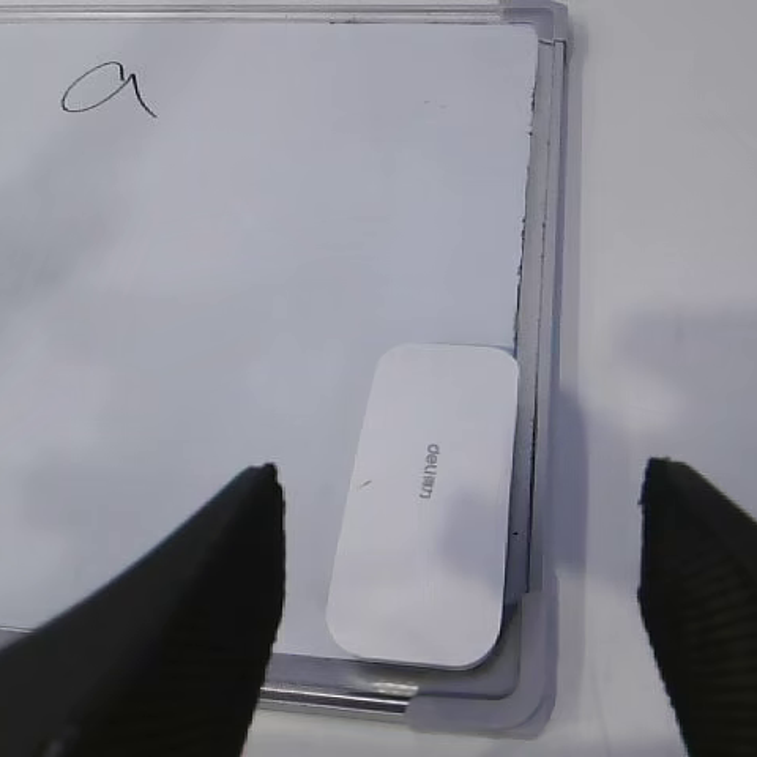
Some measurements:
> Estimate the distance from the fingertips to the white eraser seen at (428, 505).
17.4cm
